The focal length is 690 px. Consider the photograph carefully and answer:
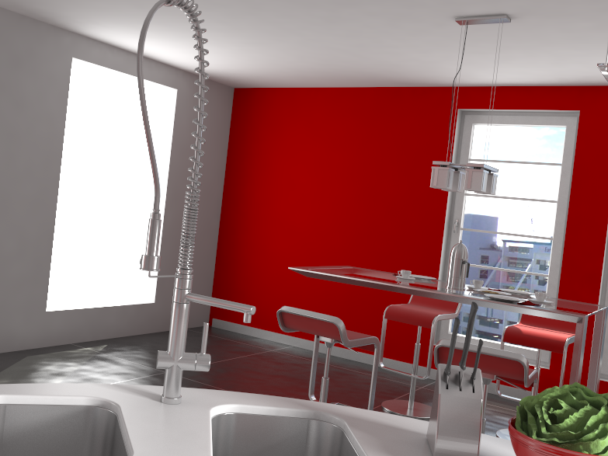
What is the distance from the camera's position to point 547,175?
588 centimetres

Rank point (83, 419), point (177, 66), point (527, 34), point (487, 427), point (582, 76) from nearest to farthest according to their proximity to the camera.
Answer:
point (83, 419) < point (527, 34) < point (487, 427) < point (582, 76) < point (177, 66)

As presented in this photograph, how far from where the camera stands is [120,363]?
5.40 m

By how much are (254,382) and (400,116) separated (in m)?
2.80

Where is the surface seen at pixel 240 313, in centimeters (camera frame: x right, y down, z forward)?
(-68, 90, 727)

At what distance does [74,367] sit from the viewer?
5112 millimetres

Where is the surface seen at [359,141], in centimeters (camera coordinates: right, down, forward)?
(53, -83, 663)

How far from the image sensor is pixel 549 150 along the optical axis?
19.3ft

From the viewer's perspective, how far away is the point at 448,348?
3.12 metres

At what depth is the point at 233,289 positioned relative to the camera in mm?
7330

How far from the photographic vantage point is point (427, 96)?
6304 millimetres

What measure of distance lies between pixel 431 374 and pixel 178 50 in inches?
141

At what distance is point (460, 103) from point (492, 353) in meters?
3.60

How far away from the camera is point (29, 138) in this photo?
5.26m

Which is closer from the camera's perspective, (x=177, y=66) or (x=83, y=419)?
(x=83, y=419)

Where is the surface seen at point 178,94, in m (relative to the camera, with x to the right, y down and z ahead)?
(-1.23, -1.31, 6.67)

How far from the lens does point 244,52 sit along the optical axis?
222 inches

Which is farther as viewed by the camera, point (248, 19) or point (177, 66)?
point (177, 66)

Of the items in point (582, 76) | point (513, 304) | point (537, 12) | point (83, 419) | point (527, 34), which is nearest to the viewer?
point (83, 419)

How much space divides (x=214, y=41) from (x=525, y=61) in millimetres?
2330

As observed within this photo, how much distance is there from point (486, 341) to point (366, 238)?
4.64 ft

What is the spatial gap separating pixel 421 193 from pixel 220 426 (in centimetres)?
491
